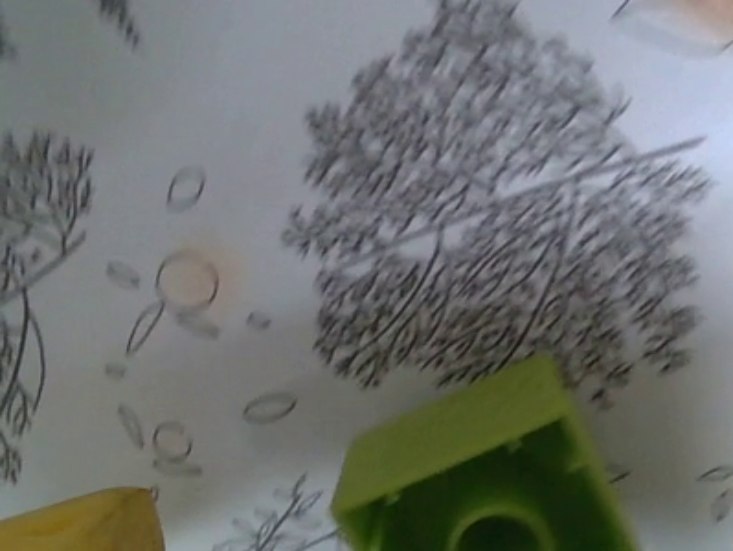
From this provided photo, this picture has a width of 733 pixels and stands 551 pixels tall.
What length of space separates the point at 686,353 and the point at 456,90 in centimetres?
5.1

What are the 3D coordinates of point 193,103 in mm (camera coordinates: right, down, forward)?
(-24, -24, 101)

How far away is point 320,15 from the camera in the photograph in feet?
0.317

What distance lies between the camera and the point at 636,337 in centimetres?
10.1

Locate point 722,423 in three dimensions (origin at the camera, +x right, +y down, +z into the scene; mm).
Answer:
(53, 22, 103)

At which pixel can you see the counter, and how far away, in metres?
[394,33], 0.096 metres

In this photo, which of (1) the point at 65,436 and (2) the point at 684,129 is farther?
(1) the point at 65,436

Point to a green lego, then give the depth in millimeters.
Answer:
[495,548], 94 millimeters

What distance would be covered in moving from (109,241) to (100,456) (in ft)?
0.113

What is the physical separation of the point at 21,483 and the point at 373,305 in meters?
0.064

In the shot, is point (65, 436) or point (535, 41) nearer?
point (535, 41)

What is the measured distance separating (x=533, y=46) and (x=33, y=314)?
83 mm

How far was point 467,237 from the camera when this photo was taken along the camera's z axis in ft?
0.331

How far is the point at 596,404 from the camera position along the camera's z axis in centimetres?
10.5

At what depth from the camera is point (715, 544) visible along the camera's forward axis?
0.107 meters

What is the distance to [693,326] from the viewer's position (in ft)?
0.328

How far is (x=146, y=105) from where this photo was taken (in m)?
0.102

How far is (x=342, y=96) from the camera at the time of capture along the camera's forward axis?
0.324ft
